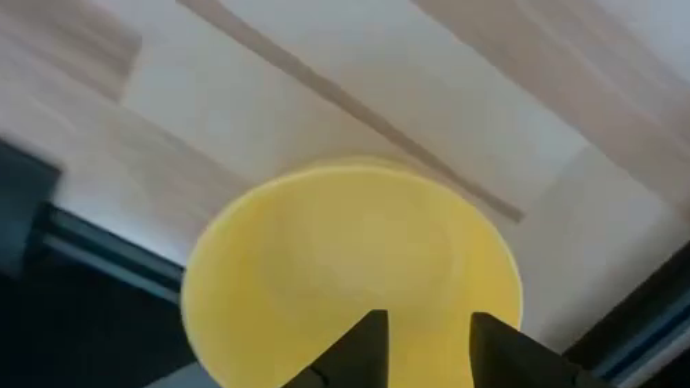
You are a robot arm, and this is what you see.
(1) Does the loose yellow mini bowl at [352, 307] lie left or right of the jaws? Tell me briefly.
Solution: Confirmed: left.
(2) What is the projected distance from the fingertips to the loose yellow mini bowl at [352, 307] along the approach direction? Tell me briefly.
Solution: 8.4 centimeters along the approach axis.
